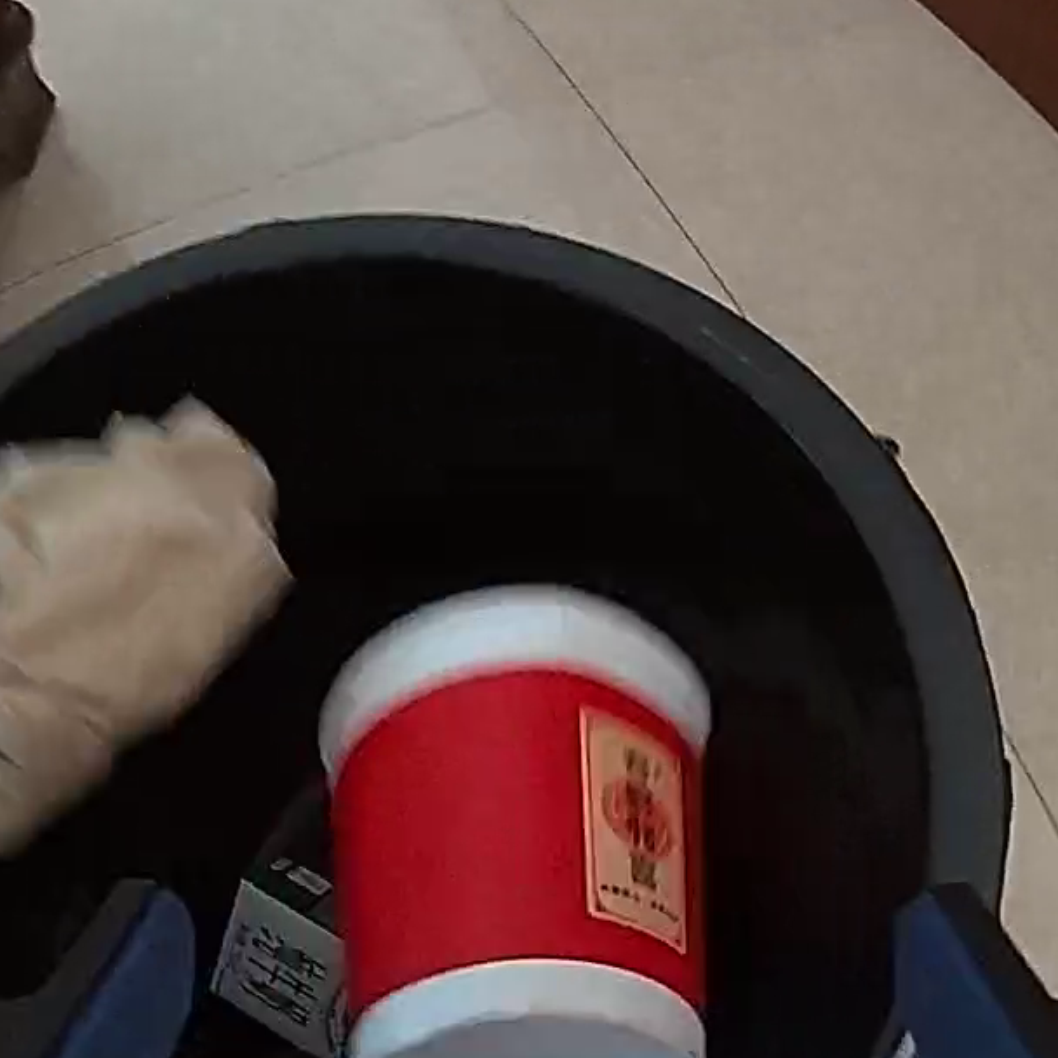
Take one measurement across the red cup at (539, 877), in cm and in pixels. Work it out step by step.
Actual size ≈ 6.3 cm
Opposite edges: (336, 877), (702, 877)
Size in the image = 702 − 336 = 366 px
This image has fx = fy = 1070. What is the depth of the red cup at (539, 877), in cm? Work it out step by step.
Depth = focal length × actual size ÷ size in the image = 1070 × 6.3 ÷ 366 = 18.4 cm
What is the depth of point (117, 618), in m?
0.188
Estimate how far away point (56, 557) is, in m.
0.185
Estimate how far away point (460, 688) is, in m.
0.183
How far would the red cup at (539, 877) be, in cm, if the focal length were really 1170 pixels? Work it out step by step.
Depth = focal length × actual size ÷ size in the image = 1170 × 6.3 ÷ 366 = 20.1 cm
